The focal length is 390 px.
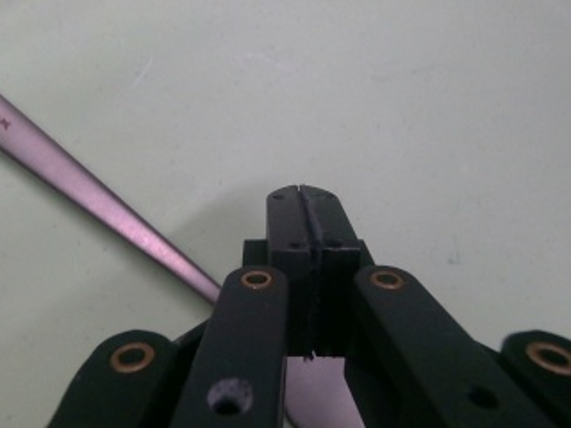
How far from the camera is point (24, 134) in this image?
0.337ft

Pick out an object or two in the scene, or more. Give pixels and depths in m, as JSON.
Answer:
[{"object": "metal handle", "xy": [33, 148], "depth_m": 0.102}]

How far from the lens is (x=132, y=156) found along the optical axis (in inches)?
4.33

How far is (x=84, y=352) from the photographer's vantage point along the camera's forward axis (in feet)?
0.29

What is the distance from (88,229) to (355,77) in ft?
0.35

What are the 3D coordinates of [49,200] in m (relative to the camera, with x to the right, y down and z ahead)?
(-0.063, -0.004, 0.099)

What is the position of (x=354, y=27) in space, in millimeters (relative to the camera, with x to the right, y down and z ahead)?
(27, -75, 157)

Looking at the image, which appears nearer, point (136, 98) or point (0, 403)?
point (0, 403)

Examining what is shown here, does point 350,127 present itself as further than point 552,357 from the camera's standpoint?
Yes

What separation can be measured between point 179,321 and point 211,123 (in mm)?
61

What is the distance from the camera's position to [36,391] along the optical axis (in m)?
0.08

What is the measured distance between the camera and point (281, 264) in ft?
0.26

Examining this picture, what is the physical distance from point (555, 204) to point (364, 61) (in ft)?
0.30

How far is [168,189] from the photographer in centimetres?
11.0

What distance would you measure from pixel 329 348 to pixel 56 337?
0.211 ft

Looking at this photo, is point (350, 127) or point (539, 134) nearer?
point (350, 127)

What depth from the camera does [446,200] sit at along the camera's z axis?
0.14 metres

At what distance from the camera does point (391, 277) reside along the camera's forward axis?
0.250 feet
